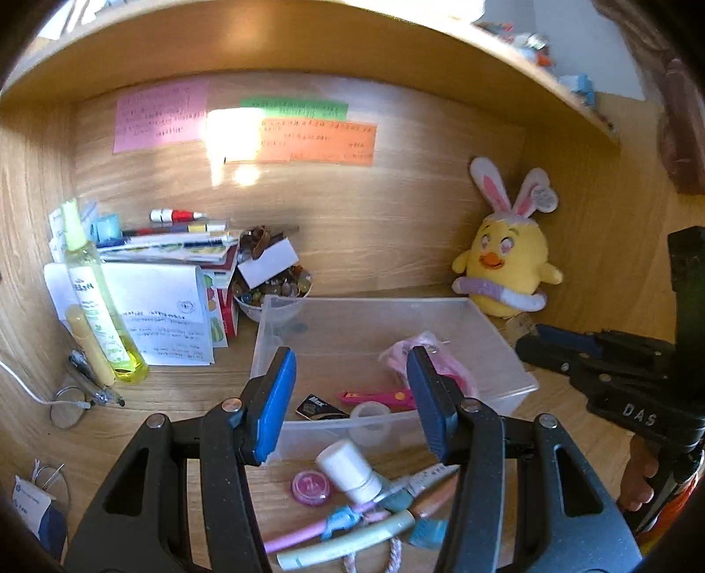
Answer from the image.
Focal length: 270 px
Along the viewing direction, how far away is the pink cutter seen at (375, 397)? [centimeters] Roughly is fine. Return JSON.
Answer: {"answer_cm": 25}
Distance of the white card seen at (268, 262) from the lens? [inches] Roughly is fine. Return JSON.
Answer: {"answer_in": 12}
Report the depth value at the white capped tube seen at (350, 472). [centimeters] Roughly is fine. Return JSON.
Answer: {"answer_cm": 16}
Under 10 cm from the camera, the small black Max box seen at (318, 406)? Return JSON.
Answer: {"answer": false}
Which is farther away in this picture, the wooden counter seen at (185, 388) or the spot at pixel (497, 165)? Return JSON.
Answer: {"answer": "spot at pixel (497, 165)"}
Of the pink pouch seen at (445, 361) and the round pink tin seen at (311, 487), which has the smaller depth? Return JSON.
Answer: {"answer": "round pink tin"}
